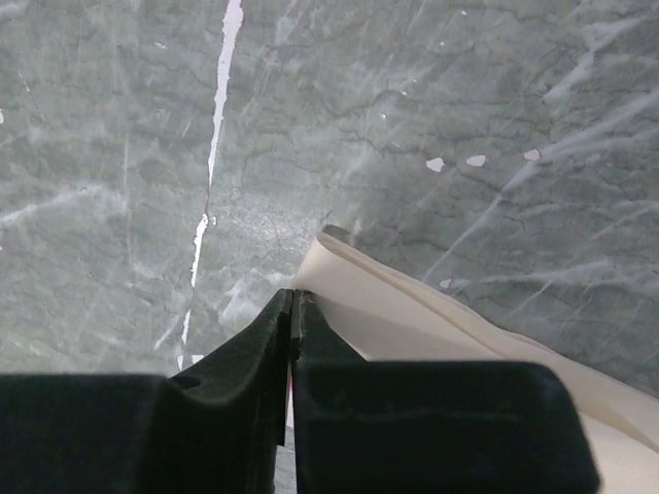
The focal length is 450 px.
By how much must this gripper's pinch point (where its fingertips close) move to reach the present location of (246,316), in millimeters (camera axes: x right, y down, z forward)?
(-19, 8, 16)

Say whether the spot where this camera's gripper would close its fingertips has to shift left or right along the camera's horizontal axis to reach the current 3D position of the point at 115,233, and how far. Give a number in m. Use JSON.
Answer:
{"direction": "left", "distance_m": 0.074}

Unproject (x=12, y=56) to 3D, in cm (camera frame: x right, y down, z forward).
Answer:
(-12.0, -7.2, 16.3)

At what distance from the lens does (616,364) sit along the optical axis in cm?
12.5

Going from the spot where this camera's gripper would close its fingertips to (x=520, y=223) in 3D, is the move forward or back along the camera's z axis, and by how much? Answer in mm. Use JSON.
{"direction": "back", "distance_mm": 28}

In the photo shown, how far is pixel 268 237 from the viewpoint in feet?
0.49

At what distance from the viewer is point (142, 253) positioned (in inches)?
6.80

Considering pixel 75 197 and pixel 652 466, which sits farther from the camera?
pixel 75 197

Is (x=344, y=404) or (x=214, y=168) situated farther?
(x=214, y=168)

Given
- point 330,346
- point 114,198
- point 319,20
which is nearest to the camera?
point 330,346

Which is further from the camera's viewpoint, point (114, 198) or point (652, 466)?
point (114, 198)

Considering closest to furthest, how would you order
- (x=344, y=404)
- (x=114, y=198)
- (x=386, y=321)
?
1. (x=344, y=404)
2. (x=386, y=321)
3. (x=114, y=198)

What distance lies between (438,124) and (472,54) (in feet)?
0.06

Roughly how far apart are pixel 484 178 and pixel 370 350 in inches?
2.63

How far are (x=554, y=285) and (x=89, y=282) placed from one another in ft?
0.58

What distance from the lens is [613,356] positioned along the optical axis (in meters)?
0.12

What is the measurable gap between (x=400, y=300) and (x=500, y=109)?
0.06 m

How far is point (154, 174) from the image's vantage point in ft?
0.52

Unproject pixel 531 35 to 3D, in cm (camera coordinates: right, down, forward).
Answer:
(4.8, -5.0, 10.7)

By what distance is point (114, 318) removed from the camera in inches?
7.54

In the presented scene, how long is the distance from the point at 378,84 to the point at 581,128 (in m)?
0.05

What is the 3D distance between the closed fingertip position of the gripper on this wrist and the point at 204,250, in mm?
40

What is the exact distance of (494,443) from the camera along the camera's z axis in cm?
3.1

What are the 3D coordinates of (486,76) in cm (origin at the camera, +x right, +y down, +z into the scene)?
(3.9, -4.3, 11.3)

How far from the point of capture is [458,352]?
13.9cm

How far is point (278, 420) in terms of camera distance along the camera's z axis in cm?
11.3

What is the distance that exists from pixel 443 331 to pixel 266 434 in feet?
0.23
